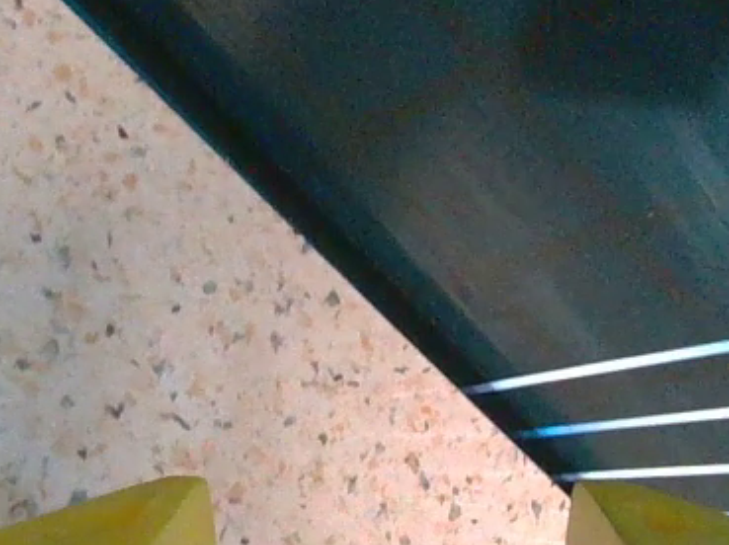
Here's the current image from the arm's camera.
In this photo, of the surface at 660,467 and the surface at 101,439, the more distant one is the surface at 660,467.
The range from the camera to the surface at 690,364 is 146 millimeters.
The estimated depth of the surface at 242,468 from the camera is 140 millimeters.
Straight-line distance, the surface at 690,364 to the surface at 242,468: 86 millimeters.
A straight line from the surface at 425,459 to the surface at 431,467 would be 2 millimeters long.
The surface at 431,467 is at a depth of 166 millimeters.
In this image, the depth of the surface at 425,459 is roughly 166 millimeters.
